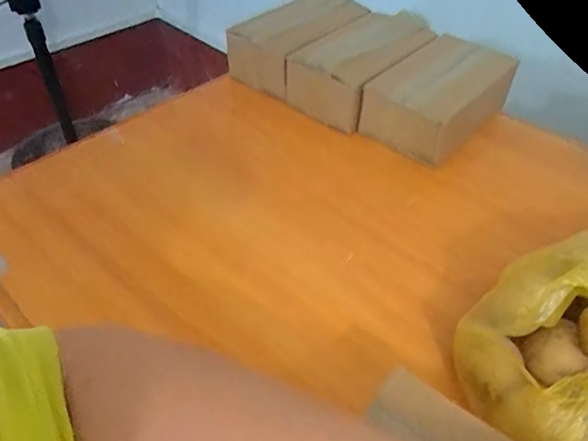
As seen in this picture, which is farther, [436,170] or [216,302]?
[436,170]

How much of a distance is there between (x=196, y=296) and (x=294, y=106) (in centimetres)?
32.7

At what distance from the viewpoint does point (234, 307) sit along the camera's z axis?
17.80 inches

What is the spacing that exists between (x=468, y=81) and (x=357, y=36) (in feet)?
0.581

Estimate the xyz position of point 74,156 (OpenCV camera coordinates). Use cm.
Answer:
(-28.0, -8.1, 63.3)

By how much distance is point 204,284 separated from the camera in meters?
0.470

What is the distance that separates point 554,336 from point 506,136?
0.336 m

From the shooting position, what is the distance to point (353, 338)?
0.435 metres

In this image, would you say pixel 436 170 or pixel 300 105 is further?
pixel 300 105

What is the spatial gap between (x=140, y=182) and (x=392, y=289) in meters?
0.374

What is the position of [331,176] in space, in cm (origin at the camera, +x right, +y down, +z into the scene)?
(4.3, -5.1, 57.6)

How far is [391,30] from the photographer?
71.9 centimetres

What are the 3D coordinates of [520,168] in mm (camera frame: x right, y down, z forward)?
(280, -65, 614)

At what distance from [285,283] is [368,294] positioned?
0.078 metres

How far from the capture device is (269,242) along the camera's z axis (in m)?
0.497

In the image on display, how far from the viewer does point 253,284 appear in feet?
1.532

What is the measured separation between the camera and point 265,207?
526 mm

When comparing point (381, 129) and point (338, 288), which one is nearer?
point (338, 288)

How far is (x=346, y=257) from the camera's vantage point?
1.595 feet

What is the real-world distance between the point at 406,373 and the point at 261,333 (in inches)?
5.97

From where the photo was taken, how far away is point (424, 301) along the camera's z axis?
46.4 cm

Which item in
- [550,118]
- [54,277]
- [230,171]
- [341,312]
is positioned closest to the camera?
[341,312]

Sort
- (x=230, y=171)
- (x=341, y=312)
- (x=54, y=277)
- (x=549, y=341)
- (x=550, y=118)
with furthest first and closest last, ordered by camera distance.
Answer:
1. (x=550, y=118)
2. (x=54, y=277)
3. (x=230, y=171)
4. (x=341, y=312)
5. (x=549, y=341)
